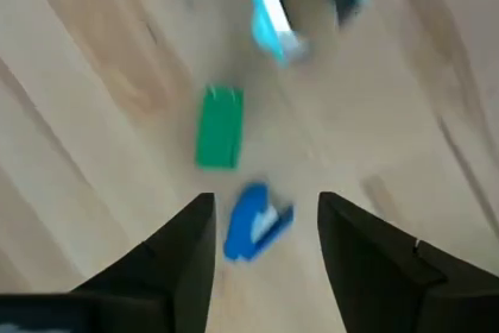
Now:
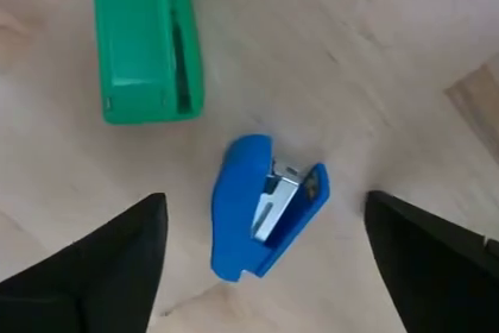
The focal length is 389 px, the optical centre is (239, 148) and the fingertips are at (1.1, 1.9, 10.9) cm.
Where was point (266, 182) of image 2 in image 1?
[261, 208]
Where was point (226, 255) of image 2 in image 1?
[234, 245]
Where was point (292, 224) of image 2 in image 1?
[271, 236]
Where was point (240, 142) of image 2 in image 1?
[251, 188]
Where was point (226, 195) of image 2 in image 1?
[239, 213]
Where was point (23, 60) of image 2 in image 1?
[149, 120]
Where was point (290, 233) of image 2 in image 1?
[269, 242]
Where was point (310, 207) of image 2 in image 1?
[282, 228]
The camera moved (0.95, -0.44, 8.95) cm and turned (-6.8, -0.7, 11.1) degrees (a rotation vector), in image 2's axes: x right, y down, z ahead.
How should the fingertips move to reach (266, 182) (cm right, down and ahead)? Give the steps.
Match in image 1: (261, 208)
Lens distortion: small
Corrected for the turn = (261, 208) rotated by (6.8, 0.7, -11.1) degrees = (272, 156)
Parallax in y = 156 - 182 = -26 px
Pixels from centre = 156 - 148 = 8 px
Depth = (focal length * move down - pixels from centre * move ahead) / parallax = (389 * (-0.44) - 8 * 8.95) / (-26) = (-171.16 - 71.6) / (-26) = -242.76 / (-26) = 9.3 cm
Right of the camera = (x - centre x) * depth / focal length = (266 - 239) * 9.3 / 389 = 0.6 cm
Down from the camera = (y - centre y) * depth / focal length = (182 - 148) * 9.3 / 389 = 0.8 cm
From the fingertips = (right, down, depth) - fingertips = (0.6, 0.8, 9.3) - (1.1, 1.9, 10.9) = (-0.5, -1.1, -1.6) cm
Between the fingers? maybe
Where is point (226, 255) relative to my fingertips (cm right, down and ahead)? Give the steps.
Match in image 1: (234, 245)
Lens distortion: small
Corrected for the turn = (234, 245) rotated by (6.8, 0.7, -11.1) degrees = (253, 196)
Parallax in y = 196 - 255 = -59 px
Pixels from centre = 196 - 148 = 48 px
Depth = (focal length * move down - pixels from centre * move ahead) / parallax = (389 * (-0.44) - 48 * 8.95) / (-59) = (-171.16 - 429.6) / (-59) = -600.76 / (-59) = 10.2 cm
Right of the camera = (x - centre x) * depth / focal length = (226 - 239) * 10.2 / 389 = -0.3 cm
Down from the camera = (y - centre y) * depth / focal length = (255 - 148) * 10.2 / 389 = 2.8 cm
From the fingertips = (right, down, depth) - fingertips = (-0.3, 2.8, 10.2) - (1.1, 1.9, 10.9) = (-1.4, 0.9, -0.7) cm
Between the fingers? yes
